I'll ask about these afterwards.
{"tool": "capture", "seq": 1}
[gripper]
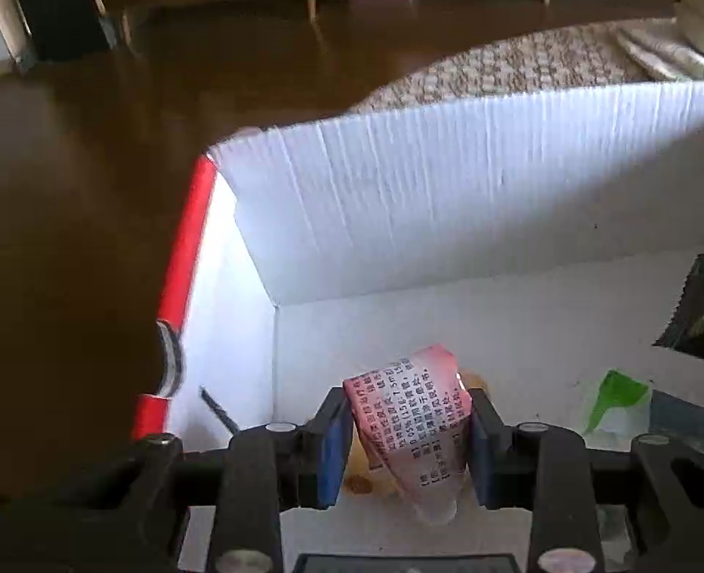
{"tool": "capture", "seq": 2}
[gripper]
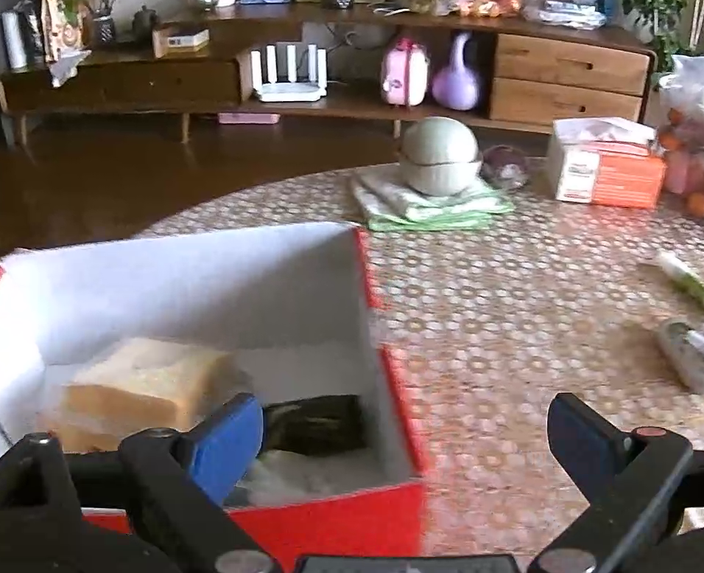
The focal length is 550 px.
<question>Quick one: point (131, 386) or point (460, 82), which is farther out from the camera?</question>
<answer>point (460, 82)</answer>
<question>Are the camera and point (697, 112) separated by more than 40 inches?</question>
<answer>nope</answer>
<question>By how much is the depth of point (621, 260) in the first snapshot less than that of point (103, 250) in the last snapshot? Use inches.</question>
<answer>3.5</answer>
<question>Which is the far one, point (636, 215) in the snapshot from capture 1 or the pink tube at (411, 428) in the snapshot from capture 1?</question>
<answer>point (636, 215) in the snapshot from capture 1</answer>
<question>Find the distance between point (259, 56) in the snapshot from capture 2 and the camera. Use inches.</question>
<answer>72.5</answer>
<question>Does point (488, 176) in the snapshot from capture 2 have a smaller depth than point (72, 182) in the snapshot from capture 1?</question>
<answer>yep</answer>
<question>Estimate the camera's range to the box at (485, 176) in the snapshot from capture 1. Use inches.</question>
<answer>9.8</answer>
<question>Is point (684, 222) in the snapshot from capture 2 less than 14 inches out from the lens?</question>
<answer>nope</answer>
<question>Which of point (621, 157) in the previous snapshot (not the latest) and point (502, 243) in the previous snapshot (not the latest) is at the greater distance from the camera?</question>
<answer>point (502, 243) in the previous snapshot (not the latest)</answer>
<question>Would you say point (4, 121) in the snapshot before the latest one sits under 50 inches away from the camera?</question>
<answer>nope</answer>
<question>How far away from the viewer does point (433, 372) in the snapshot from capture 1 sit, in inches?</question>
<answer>5.1</answer>
